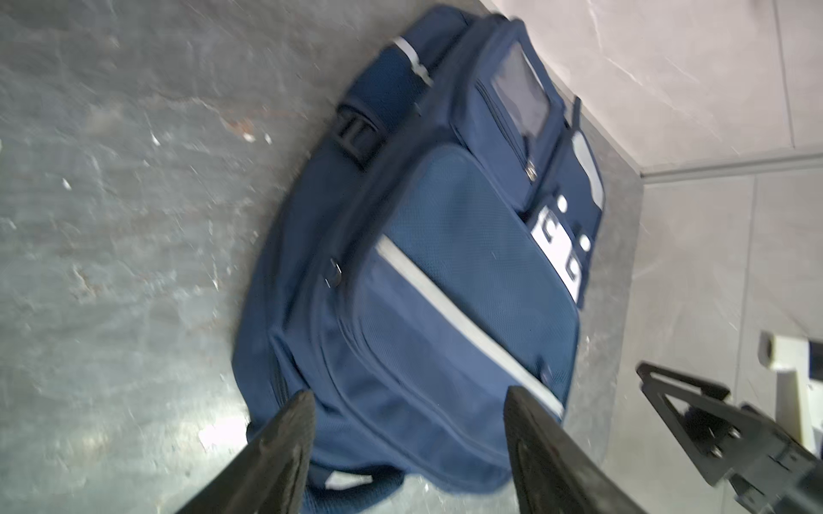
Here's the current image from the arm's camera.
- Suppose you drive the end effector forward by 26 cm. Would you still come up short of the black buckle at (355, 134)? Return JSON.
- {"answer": false}
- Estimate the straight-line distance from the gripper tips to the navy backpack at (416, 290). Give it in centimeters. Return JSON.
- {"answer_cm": 9.3}
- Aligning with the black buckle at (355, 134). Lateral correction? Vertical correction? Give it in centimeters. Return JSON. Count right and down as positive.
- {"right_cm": -4.2, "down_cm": -6.2}
